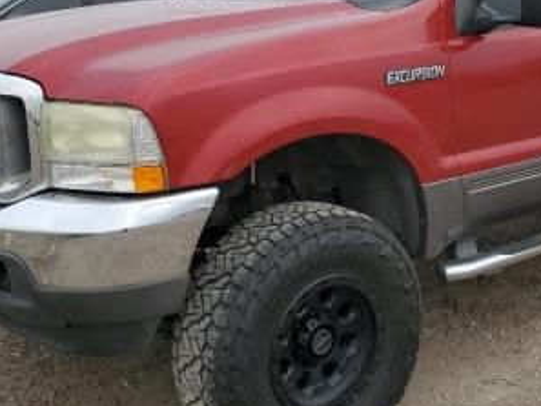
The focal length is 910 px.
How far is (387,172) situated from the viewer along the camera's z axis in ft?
10.5

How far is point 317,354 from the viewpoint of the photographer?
116 inches

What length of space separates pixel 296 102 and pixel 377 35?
1.38ft

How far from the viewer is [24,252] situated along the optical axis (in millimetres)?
2605

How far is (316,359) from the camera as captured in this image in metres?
2.96

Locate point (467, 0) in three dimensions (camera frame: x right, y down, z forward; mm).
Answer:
(697, -719, 3165)

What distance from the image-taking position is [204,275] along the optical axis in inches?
110

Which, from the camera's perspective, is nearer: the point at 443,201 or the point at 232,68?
the point at 232,68

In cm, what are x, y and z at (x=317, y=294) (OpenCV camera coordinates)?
(15, 29, 288)

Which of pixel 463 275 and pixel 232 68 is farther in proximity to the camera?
pixel 463 275

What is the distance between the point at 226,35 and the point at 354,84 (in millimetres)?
434

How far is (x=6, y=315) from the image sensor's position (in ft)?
9.16

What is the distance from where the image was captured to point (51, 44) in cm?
280

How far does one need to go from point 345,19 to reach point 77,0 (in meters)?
6.51

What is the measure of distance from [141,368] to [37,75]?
1.58 metres

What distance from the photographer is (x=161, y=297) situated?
8.70 ft

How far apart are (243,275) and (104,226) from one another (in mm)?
437

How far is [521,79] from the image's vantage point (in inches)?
132

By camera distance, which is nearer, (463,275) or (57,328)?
(57,328)

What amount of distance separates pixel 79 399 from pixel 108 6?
1.50 meters

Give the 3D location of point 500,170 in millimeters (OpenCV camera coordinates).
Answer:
(864, -123, 3370)
